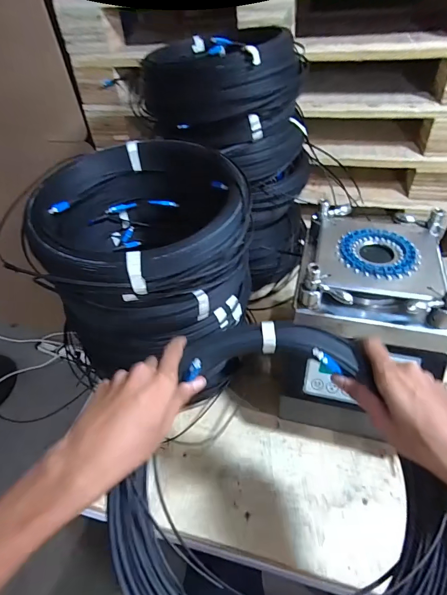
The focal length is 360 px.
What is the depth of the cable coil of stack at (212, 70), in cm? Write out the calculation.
Opposite edges: (142, 92), (304, 60)
True span ≈ 33.2 cm
Span in pixels = √((304 − 142)² + (92 − 60)²) = 165 px
Depth = focal length × true span / span in pixels = 360 × 33.2 / 165 = 72.4 cm
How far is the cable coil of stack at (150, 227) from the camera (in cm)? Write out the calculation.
Opposite edges: (23, 219), (249, 217)
True span ≈ 32.7 cm
Span in pixels = √((249 − 23)² + (219 − 217)²) = 226 px
Depth = focal length × true span / span in pixels = 360 × 32.7 / 226 = 52.1 cm
